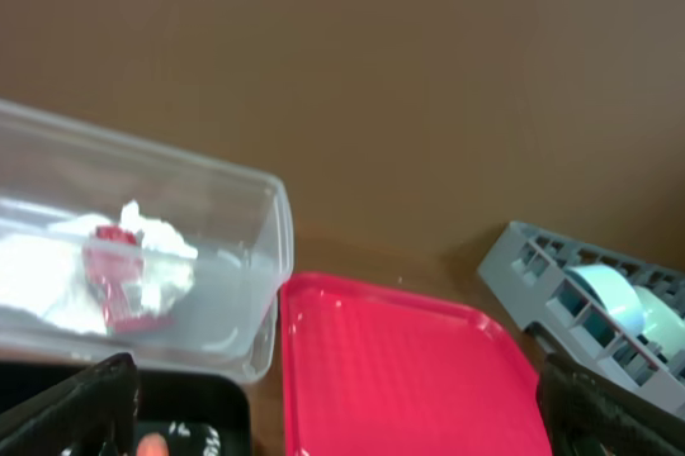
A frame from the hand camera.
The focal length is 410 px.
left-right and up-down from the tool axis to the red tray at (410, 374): right: 6.9 cm and down: 24.1 cm
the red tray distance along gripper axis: 23.7 cm
